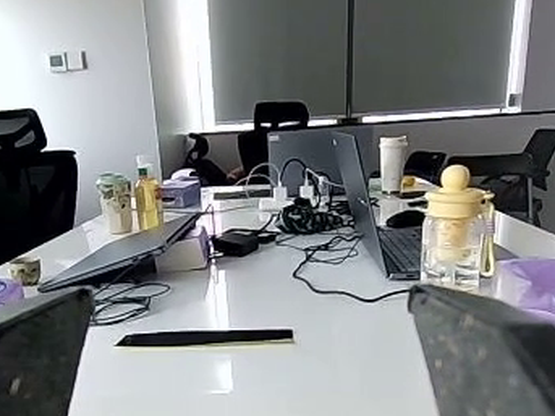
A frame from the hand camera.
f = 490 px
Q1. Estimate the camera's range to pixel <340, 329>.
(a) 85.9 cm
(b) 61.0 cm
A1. b

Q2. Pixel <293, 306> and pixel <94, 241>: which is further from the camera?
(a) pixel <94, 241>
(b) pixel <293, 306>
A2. a

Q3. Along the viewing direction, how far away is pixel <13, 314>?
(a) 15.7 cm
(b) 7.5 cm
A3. b

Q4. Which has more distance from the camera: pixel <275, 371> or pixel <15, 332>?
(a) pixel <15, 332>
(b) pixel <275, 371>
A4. b

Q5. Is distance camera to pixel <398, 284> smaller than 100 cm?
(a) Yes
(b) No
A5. a

